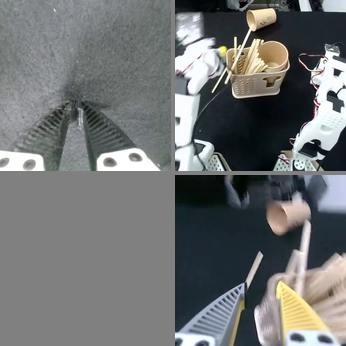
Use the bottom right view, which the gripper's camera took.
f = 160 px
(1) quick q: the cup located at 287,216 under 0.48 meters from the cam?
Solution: Yes
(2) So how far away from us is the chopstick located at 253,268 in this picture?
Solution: Approx. 0.34 meters
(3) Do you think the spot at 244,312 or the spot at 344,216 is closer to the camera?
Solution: The spot at 244,312
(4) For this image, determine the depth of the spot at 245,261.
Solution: Approx. 0.35 meters
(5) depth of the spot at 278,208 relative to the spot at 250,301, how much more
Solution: Approx. 0.08 meters
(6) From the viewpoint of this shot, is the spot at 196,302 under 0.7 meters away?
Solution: Yes
